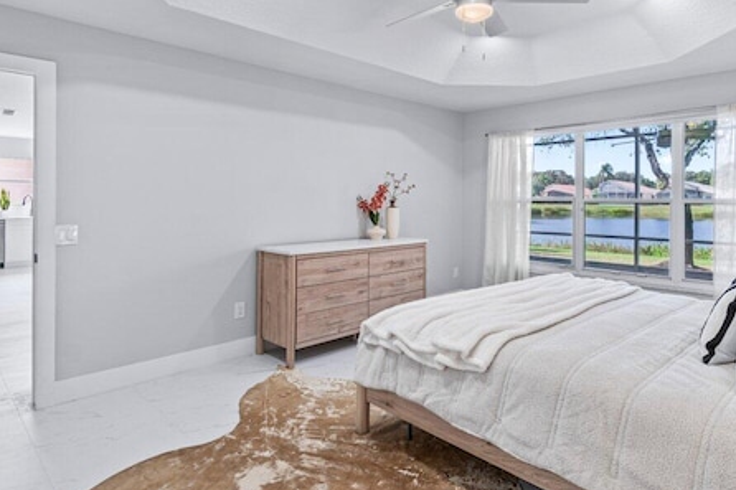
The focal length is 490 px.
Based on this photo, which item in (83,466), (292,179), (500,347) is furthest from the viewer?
(292,179)

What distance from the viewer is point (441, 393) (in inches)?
85.4

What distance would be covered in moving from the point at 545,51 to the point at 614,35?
59 centimetres

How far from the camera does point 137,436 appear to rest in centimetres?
280

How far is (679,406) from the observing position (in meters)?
1.53

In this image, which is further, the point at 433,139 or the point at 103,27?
the point at 433,139

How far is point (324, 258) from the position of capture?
3.90 meters

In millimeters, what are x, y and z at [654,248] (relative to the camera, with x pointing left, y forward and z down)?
(-2779, 4588, 24)

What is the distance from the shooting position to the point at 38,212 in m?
3.09

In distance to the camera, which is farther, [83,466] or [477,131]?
[477,131]

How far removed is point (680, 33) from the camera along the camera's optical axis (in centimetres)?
326

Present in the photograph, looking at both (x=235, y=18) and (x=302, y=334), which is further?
(x=302, y=334)

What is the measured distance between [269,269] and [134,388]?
3.94ft

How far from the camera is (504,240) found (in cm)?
549

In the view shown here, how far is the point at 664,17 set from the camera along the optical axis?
321 cm

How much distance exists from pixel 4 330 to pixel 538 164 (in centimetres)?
566

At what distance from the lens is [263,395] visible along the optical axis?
331 cm

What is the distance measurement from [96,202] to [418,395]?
2455 mm

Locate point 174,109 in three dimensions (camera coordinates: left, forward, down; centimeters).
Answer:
(140, 356, -99)

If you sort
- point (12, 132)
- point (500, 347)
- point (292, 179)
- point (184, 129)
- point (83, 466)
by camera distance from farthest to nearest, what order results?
1. point (12, 132)
2. point (292, 179)
3. point (184, 129)
4. point (83, 466)
5. point (500, 347)

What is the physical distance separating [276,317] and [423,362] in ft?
6.38

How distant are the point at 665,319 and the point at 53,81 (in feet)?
12.4

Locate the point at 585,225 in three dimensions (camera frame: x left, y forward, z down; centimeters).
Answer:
(-230, 503, -22)
